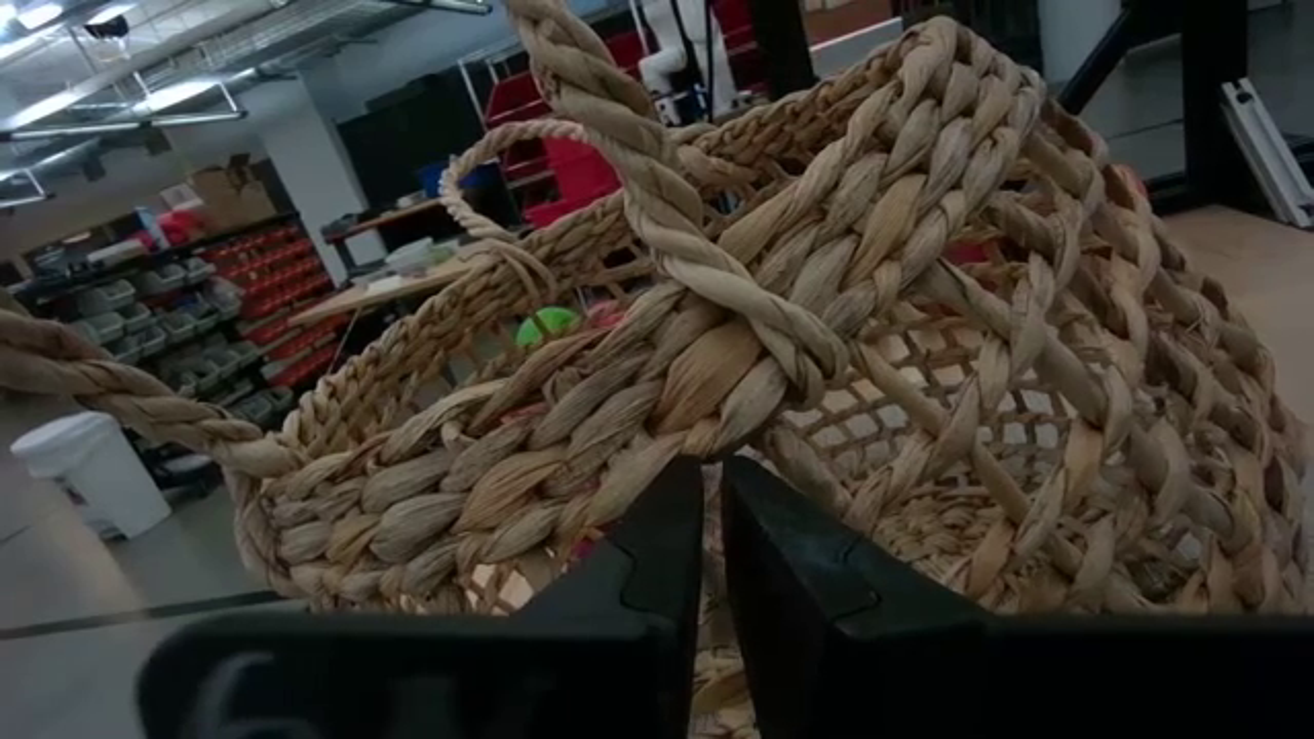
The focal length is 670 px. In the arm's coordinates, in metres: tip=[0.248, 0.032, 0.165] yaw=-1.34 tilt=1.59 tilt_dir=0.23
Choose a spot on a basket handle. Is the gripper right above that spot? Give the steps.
Basket handle: at (596, 93)
Spot straight below the gripper: (724, 490)
Offset right in the image ≈ -0.002 m
Offset up in the image ≈ 0.027 m
Image right, in the arm's axes = (cos(yaw), sin(yaw)) = (cos(-1.34), sin(-1.34)) = (0.229, -0.973)
Image up, in the arm's axes = (-sin(yaw), cos(yaw)) = (0.973, 0.229)
Move = offset right × image right + offset up × image up = -0.002 × (0.229, -0.973) + 0.027 × (0.973, 0.229) = (0.026, 0.008) m
New position = tip + move = (0.248, 0.032) + (0.026, 0.008) = (0.274, 0.040) m
Length of the move = √(0.026² + 0.008²) = 0.027 m
Lined up (within 0.02 m)? 0.027 ≥ 0.02, so no
